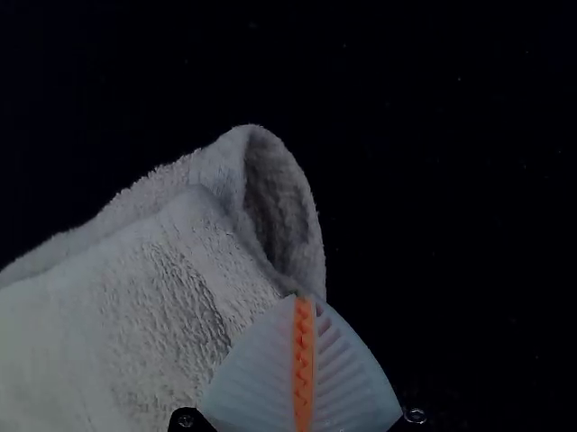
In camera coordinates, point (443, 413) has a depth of 13.1 cm.
